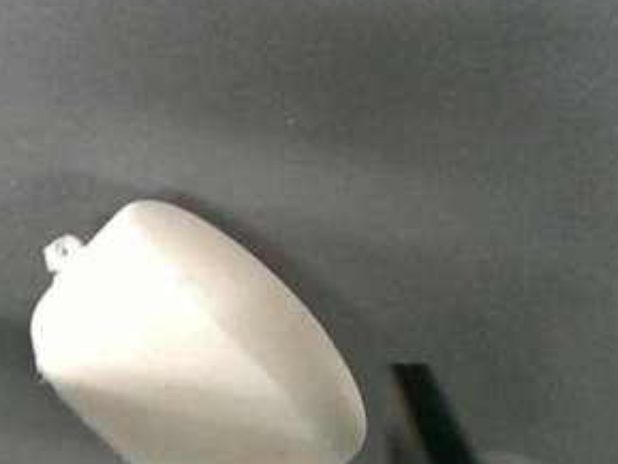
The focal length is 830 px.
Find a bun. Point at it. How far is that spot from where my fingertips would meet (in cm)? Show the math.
Where the fingertips would meet: pixel (187, 431), depth: about 16.4 cm
Bun: pixel (191, 398), depth: about 14.5 cm
Forward = object depth - fingertip depth = 14.5 - 16.4 = -1.9 cm
Right of the fingertips: about 0.2 cm
Down from the fingertips: about -1.3 cm
Total distance = sqrt(forward^2 + right^2 + down^2) = sqrt((-1.9)^2 + 0.2^2 + (-1.3)^2) = 2.3 cm
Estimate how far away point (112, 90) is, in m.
0.171
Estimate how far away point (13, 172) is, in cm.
17.7
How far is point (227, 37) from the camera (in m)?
0.167
